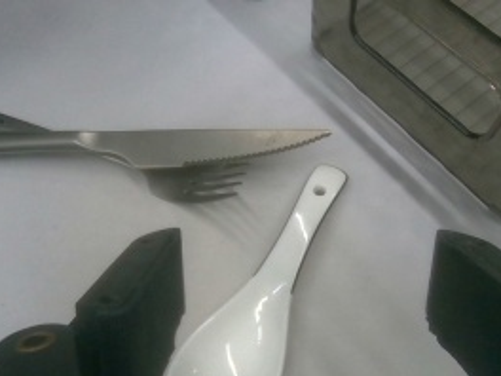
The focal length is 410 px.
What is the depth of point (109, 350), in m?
0.07
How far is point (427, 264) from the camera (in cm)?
18.8
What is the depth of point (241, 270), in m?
0.19
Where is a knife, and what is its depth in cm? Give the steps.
Position in the image: (150, 149)
Endpoints: (117, 131), (117, 162)
Size in pixels = 162 - 131 = 31 px
Physical size ≈ 1.5 cm
Distance = focal length * physical size / size in pixels = 410 * 1.5 / 31 = 19.8 cm
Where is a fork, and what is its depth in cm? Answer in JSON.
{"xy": [192, 185], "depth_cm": 20.7}
